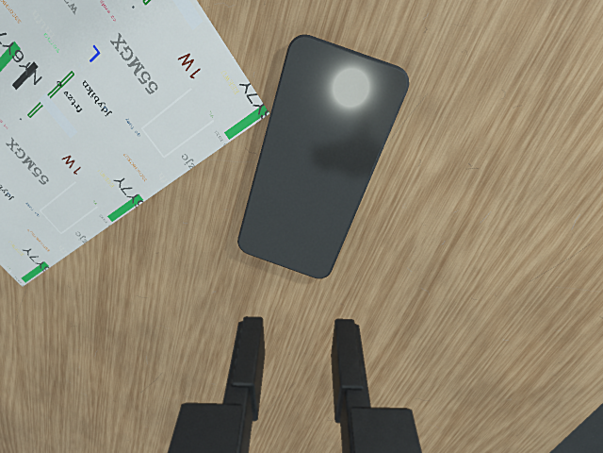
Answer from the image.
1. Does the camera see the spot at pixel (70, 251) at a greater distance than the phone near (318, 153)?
Yes
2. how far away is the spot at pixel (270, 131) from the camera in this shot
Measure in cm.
Its depth is about 23.6 cm.
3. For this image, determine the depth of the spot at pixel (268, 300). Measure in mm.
Somewhere near 304 mm.
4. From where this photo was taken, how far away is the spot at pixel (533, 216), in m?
The camera is 0.241 m from the spot at pixel (533, 216).
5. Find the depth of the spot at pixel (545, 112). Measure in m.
It's roughly 0.215 m from the lens.
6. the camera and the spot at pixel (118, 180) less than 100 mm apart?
No
